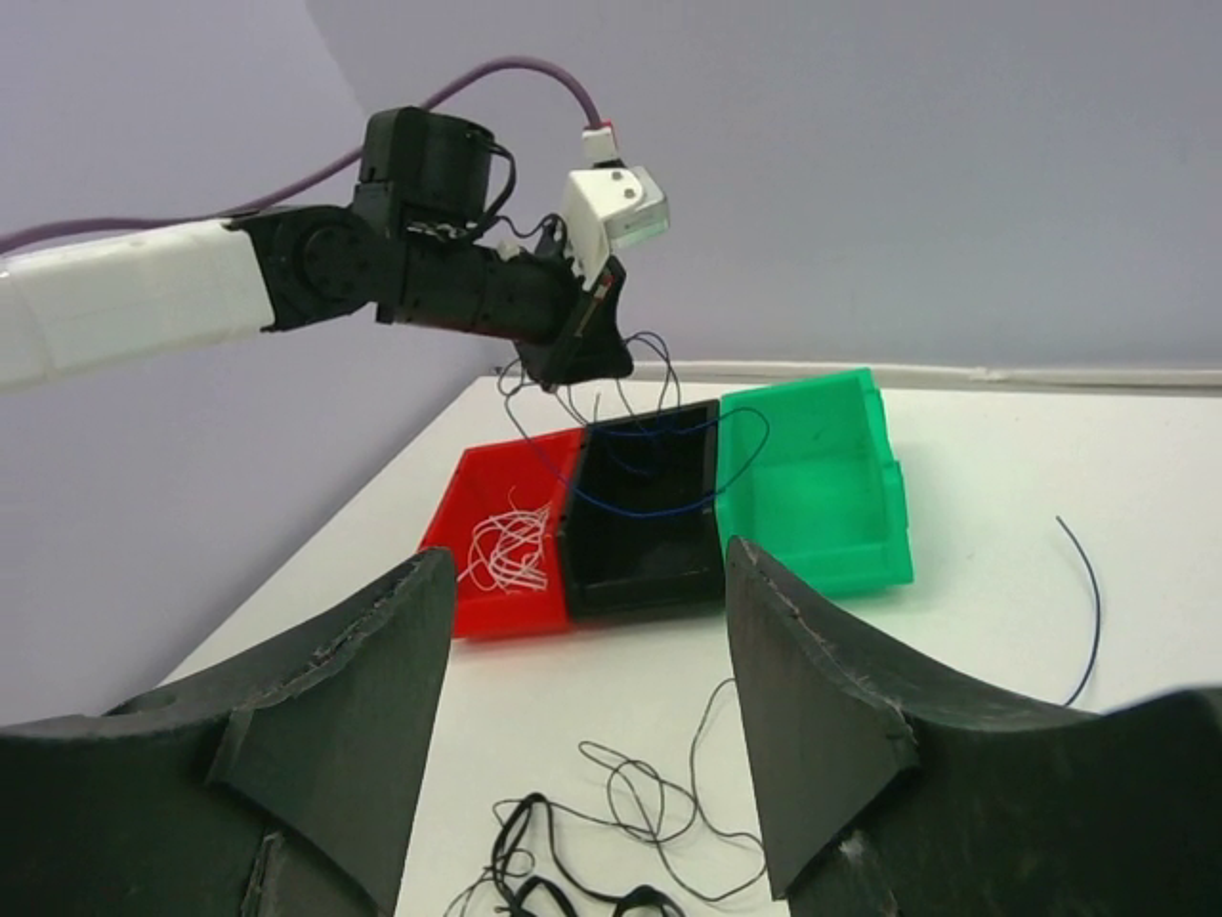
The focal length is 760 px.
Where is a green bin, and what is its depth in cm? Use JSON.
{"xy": [816, 497], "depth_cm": 60.1}
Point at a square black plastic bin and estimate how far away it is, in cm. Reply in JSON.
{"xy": [646, 463], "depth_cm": 67.0}
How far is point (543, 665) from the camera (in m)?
0.561
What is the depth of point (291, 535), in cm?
82.0
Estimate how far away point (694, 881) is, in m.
0.399
